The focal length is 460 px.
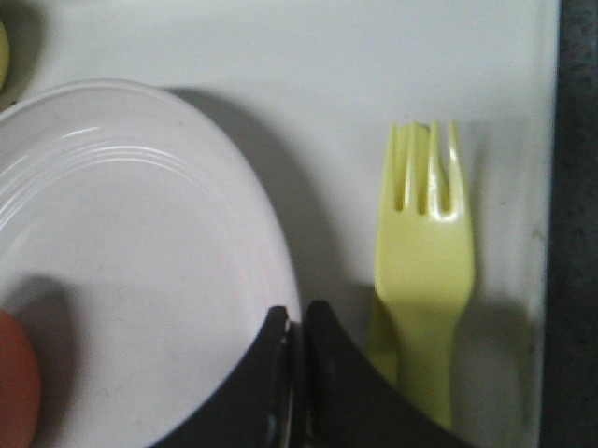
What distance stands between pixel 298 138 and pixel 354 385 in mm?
86

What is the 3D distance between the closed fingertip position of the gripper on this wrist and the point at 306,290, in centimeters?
1.9

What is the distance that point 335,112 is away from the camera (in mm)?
145

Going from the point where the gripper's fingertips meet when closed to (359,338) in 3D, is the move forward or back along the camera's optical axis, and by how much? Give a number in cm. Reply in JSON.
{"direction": "back", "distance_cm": 2.3}

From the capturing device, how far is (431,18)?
5.54 inches

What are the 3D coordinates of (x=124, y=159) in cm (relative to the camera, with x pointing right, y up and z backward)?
(-6.5, 2.0, -17.0)

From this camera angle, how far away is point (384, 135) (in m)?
0.136

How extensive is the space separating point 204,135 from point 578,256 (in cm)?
10.9

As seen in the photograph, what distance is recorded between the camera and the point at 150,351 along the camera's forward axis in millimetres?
146

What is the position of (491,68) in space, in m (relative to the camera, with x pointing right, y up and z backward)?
(0.053, 0.041, -0.128)

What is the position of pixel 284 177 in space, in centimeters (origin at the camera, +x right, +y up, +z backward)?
(-0.6, 1.2, -14.7)

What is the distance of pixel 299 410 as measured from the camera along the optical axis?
0.100 meters

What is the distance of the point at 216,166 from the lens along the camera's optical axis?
14.7 centimetres

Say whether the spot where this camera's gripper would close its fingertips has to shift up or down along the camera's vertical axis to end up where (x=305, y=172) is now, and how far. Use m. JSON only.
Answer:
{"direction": "up", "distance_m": 0.045}

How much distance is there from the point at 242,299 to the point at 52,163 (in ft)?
0.337

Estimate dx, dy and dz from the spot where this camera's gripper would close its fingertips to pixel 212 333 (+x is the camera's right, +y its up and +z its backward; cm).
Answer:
(-2.8, -0.4, -2.1)

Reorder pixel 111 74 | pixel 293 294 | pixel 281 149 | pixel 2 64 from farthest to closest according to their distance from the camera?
1. pixel 2 64
2. pixel 111 74
3. pixel 281 149
4. pixel 293 294

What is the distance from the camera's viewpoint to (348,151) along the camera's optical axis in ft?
0.457

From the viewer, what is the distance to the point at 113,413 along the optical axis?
0.146 m

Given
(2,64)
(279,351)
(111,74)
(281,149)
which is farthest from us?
(2,64)

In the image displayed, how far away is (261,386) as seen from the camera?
0.084 metres

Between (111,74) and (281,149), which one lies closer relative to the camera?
(281,149)

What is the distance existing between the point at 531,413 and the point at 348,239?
61 millimetres

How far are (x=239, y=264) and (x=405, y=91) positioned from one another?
0.072 meters

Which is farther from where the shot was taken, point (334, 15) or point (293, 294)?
point (334, 15)

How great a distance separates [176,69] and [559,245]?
14.8 cm

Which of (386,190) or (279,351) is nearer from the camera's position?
(279,351)
